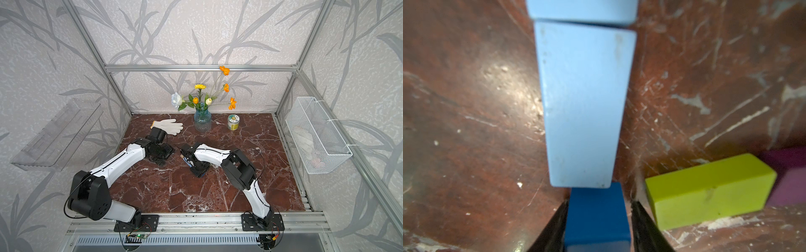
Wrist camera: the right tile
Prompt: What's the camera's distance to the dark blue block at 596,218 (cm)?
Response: 6.8

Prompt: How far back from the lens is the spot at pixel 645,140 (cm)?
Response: 7.5

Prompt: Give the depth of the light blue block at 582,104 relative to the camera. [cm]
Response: 4.9

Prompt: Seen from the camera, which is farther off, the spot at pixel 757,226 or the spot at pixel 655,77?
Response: spot at pixel 757,226

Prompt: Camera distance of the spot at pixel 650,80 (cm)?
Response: 6.1

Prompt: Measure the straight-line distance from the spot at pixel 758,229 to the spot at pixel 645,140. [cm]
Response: 14.5

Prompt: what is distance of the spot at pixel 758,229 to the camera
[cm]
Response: 12.2

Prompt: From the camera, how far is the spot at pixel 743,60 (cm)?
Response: 5.8

